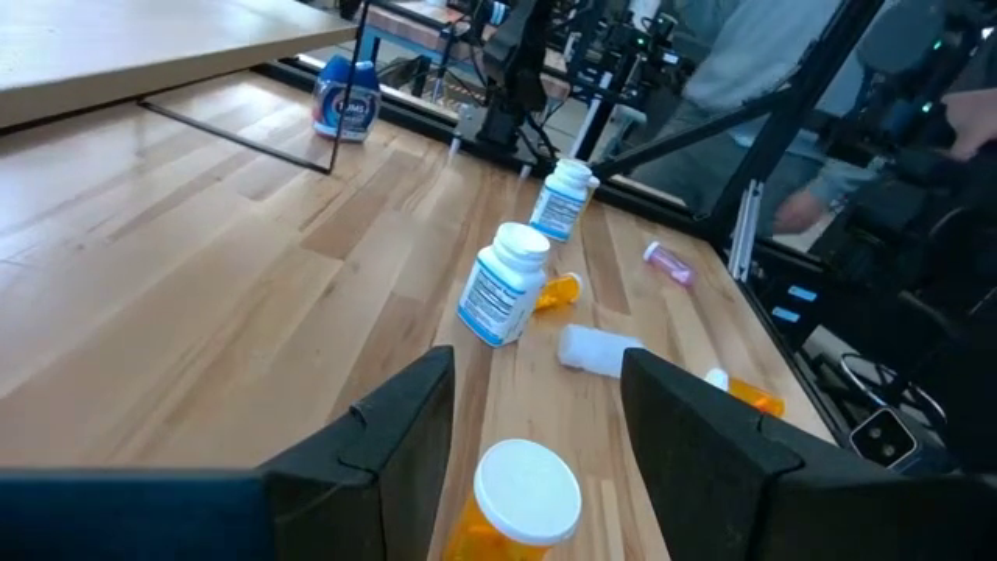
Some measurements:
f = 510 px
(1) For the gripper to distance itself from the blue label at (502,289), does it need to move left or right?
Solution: Right
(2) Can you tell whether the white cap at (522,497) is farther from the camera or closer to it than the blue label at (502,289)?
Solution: Closer
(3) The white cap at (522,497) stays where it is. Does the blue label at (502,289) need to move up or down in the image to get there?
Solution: Down
